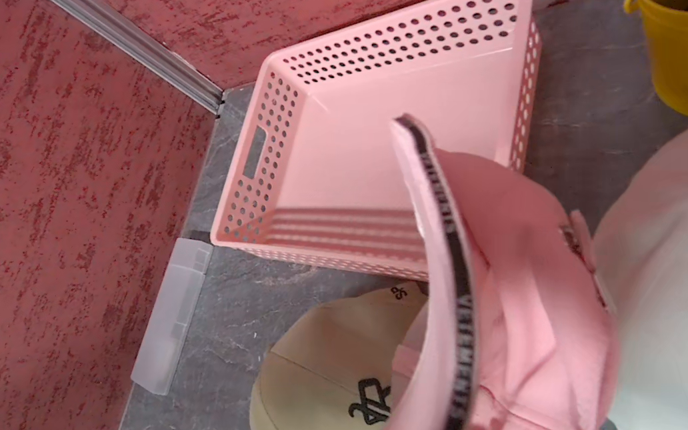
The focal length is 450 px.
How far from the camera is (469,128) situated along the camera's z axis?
1.559 ft

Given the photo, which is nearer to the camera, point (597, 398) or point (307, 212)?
point (597, 398)

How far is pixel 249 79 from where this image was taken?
79.9 cm

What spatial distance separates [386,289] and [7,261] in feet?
1.776

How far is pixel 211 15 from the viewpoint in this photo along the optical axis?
65.1 centimetres

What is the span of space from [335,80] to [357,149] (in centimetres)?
10.5

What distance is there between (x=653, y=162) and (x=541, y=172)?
0.129m

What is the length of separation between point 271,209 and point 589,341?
0.466 meters

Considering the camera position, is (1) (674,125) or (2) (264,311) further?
(2) (264,311)

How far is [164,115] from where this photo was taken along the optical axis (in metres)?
0.784

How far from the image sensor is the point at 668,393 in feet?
0.863

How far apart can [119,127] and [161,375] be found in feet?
1.270

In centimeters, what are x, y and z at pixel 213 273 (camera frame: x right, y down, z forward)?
(-19.8, 8.0, 64.6)

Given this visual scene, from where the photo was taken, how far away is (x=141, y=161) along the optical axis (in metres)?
0.750

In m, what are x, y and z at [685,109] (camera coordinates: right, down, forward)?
(0.250, -0.073, 0.369)

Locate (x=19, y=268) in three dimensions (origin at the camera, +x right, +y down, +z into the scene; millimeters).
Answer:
(-476, 72, 600)

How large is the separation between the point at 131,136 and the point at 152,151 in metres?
0.045

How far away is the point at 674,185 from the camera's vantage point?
0.872 ft

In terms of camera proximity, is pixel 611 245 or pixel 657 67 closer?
pixel 611 245

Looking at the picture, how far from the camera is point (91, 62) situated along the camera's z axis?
0.680m

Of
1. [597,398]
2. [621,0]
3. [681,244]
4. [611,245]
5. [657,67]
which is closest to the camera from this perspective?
[597,398]

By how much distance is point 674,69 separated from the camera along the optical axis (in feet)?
1.118

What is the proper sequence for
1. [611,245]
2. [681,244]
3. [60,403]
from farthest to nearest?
[60,403] → [611,245] → [681,244]
